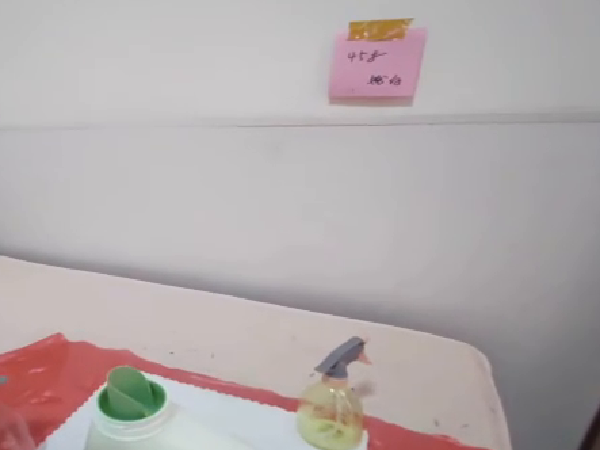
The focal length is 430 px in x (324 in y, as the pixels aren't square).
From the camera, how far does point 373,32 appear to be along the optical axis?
0.77 metres

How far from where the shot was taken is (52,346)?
666 millimetres

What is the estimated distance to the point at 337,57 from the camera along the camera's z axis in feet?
2.59

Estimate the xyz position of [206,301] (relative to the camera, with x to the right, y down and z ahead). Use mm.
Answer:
(-213, 231, 949)

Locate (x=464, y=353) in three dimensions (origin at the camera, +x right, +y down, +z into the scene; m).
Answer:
(0.270, 0.302, 0.871)

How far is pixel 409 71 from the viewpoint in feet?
2.58

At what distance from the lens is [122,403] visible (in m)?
0.28

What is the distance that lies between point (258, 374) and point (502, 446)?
1.069 feet

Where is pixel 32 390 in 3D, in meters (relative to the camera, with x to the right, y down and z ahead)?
(-0.393, 0.334, 0.559)

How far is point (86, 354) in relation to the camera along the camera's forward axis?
0.66 metres

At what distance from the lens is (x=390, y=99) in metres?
0.80

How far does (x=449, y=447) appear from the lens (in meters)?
0.62

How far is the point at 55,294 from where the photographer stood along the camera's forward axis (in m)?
0.87
